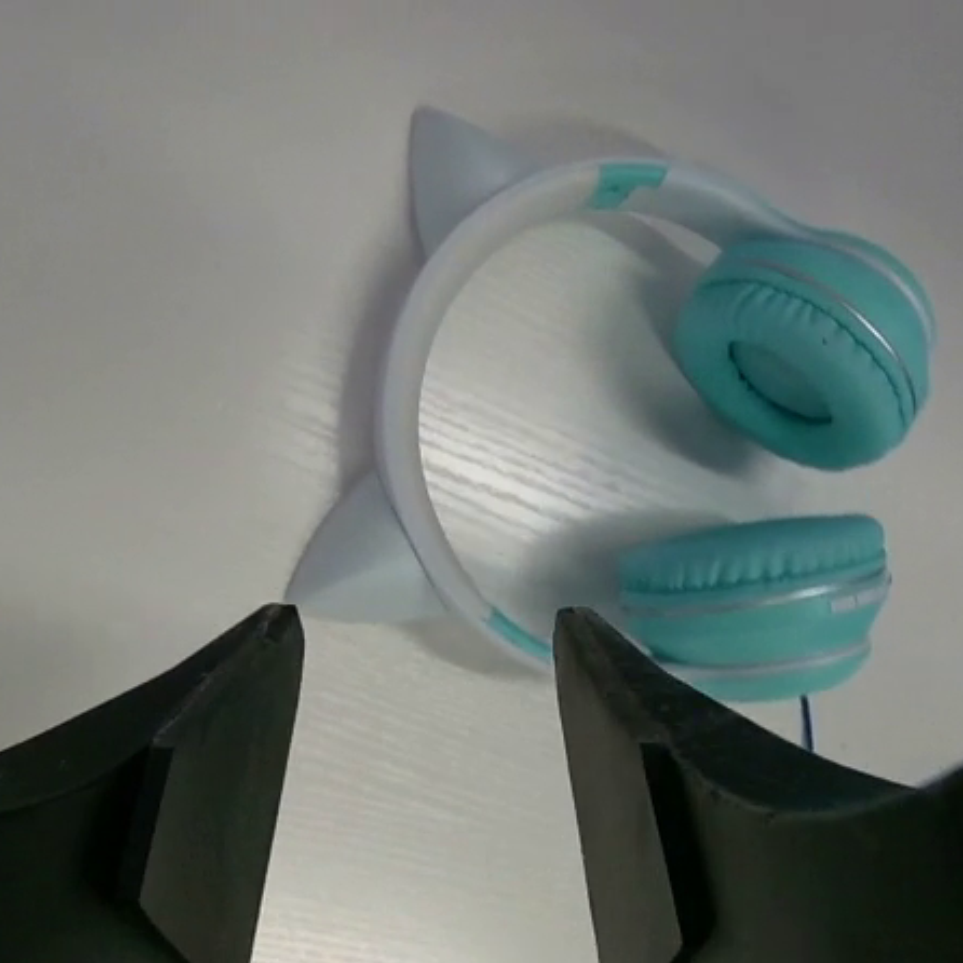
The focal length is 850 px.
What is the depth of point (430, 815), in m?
0.28
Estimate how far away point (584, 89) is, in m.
0.30
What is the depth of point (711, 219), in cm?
28.3
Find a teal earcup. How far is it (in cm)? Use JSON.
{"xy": [769, 605], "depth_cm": 24.5}
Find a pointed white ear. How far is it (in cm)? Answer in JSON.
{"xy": [463, 167], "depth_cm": 28.3}
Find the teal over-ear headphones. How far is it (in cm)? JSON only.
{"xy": [804, 335], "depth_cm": 25.3}
